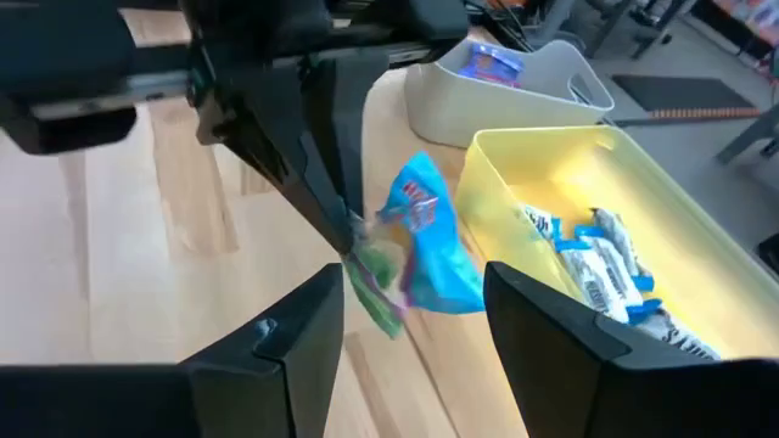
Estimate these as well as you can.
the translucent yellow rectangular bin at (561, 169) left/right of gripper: Right.
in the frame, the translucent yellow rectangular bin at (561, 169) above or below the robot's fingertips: Above.
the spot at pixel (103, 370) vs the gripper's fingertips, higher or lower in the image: Lower.
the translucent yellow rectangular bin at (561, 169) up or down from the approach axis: Down.
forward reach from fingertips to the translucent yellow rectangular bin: 308mm.
